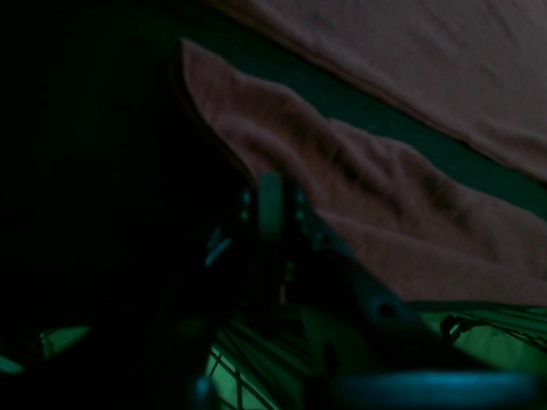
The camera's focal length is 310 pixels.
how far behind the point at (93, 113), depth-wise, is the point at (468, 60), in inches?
5.0 inches
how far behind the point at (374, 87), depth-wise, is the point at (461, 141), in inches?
1.7 inches
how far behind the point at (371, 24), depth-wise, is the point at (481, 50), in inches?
2.7 inches
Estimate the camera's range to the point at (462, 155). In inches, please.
8.8 inches
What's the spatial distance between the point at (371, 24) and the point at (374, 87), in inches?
1.3 inches
